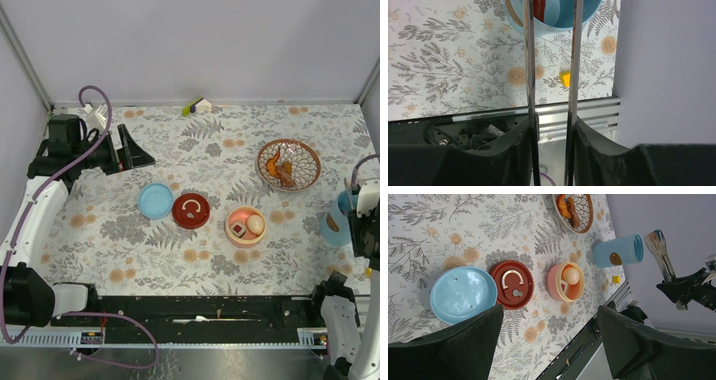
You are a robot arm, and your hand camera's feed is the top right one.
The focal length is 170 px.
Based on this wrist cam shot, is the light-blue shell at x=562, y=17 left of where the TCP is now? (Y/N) N.
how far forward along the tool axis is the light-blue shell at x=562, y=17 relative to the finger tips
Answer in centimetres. 22.6 centimetres or so.
